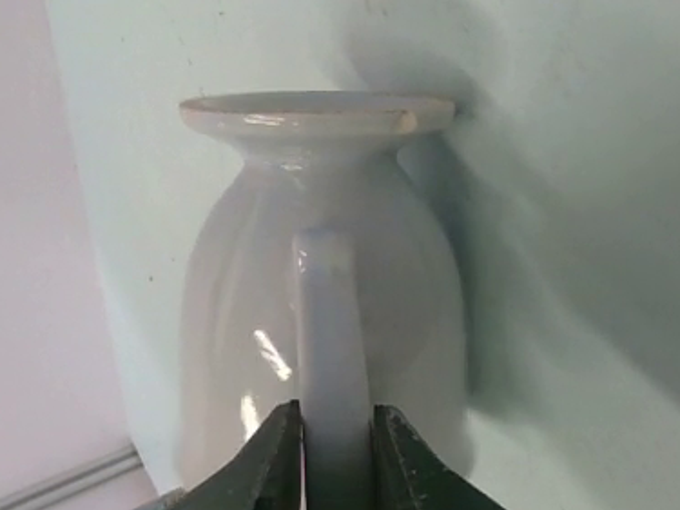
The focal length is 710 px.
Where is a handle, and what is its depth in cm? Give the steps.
Location: (329, 336)
Endpoints: (299, 393), (368, 389)
Apparent size = sqrt((368 - 299)**2 + (393 - 389)**2) = 69 px
Physical size ~ 1.3 cm
Depth = focal length * physical size / apparent size = 710 * 1.3 / 69 = 13.4 cm
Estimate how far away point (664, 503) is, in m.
0.165
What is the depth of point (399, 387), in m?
0.157
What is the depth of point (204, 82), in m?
0.314
